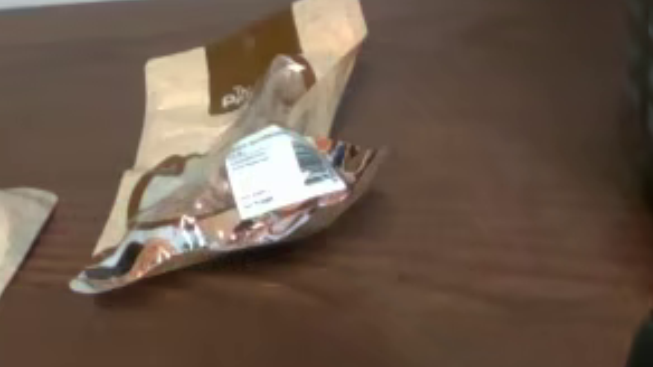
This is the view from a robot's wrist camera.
[request] For pixel column 197, row 251 and pixel column 10, row 175, whose distance to the camera is larger?
A) pixel column 10, row 175
B) pixel column 197, row 251
[reply] A)
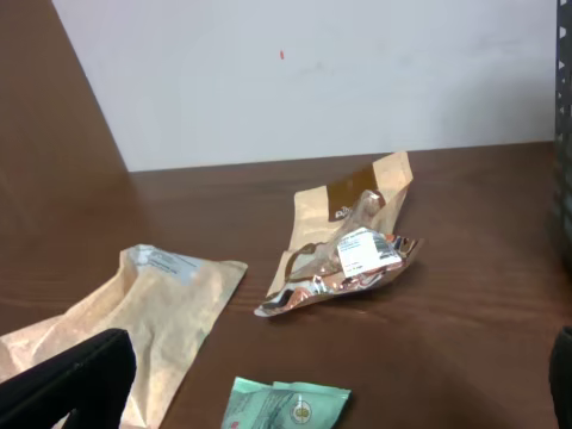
[request] For pixel column 260, row 330 and pixel column 468, row 26, whose distance to the camera is larger?
A) pixel column 468, row 26
B) pixel column 260, row 330
[reply] A)
